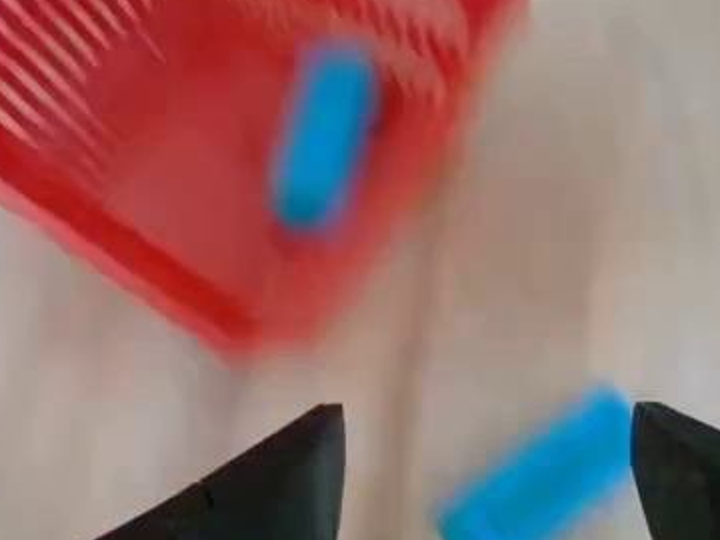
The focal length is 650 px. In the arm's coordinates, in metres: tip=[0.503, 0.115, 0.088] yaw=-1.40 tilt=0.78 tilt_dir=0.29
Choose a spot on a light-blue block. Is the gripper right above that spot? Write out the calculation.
Light-blue block: pixel (541, 483)
Going straight down, the gripper lands at: (493, 488)
Error right in the image: about 0.012 m
Error up in the image: about 0.001 m
Image right, in the arm's axes = (cos(yaw), sin(yaw)) = (cos(-1.40), sin(-1.40)) = (0.170, -0.985)
Image up, in the arm's axes = (-sin(yaw), cos(yaw)) = (0.985, 0.170)
Move = error right * image right + error up * image up = 0.012 * (0.170, -0.985) + 0.001 * (0.985, 0.170) = (0.003, -0.012) m
Goal = tip + move = (0.503, 0.115) + (0.003, -0.012) = (0.506, 0.103) m
Length of the move = sqrt(0.003^2 + (-0.012)^2) = 0.012 m
Lined up (within 0.02 m)? 0.012 < 0.02, so yes
